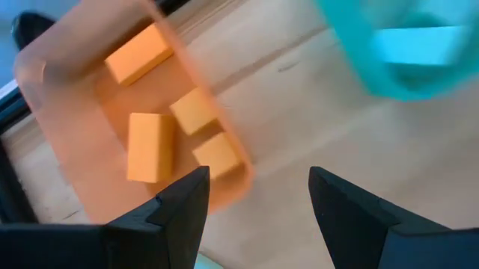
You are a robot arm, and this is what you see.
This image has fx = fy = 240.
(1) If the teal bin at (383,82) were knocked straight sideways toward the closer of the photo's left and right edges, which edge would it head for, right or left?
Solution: Right
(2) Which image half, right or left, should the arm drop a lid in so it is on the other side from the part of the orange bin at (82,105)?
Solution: Right
